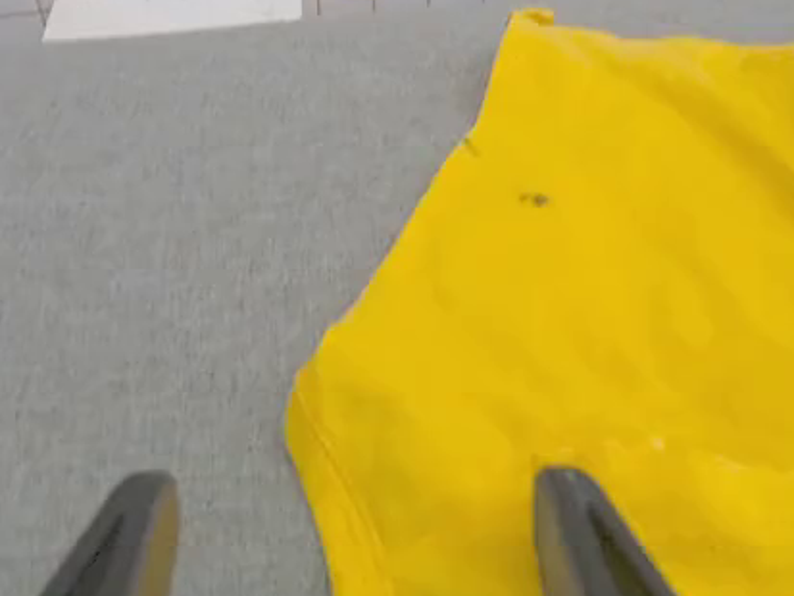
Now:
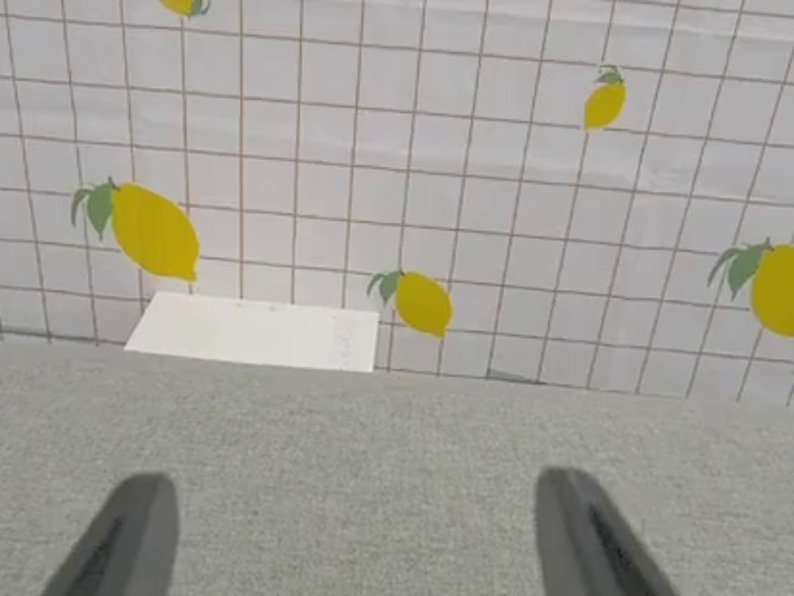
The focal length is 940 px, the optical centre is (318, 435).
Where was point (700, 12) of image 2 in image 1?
out of view
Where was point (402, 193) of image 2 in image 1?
out of view
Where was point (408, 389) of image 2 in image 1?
[327, 25]
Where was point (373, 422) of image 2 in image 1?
[293, 65]
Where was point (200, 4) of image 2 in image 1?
out of view
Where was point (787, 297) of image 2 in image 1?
out of view
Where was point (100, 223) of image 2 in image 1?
out of view
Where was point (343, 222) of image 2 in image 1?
out of view
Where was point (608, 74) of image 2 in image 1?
out of view
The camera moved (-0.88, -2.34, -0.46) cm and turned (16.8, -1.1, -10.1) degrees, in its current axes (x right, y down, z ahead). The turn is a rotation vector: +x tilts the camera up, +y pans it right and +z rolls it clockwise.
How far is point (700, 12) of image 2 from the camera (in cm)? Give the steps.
Match in image 1: out of view, so can't triangulate
Depth by eye ≈ 73.8 cm
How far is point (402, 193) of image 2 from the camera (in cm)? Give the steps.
Match in image 1: out of view, so can't triangulate
Depth by eye ≈ 84.4 cm
